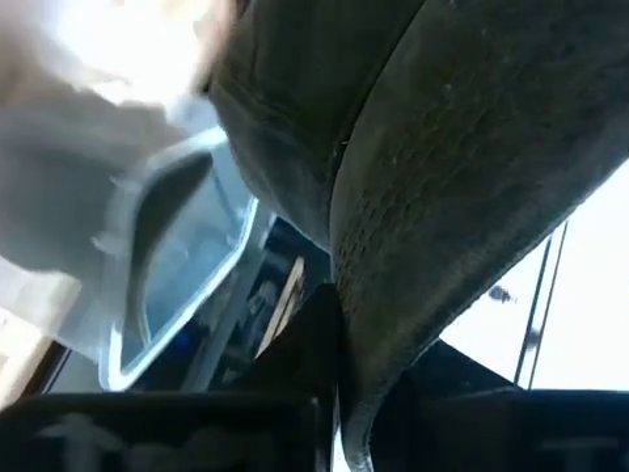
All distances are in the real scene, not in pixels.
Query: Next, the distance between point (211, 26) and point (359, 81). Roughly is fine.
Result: 20 in
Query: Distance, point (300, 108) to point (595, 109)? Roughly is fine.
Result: 3 in
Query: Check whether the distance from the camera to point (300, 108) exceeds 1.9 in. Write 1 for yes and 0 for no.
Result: 1
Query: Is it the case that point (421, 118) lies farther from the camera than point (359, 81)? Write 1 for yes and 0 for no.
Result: 0
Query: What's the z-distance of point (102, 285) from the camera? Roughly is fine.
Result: 10 in
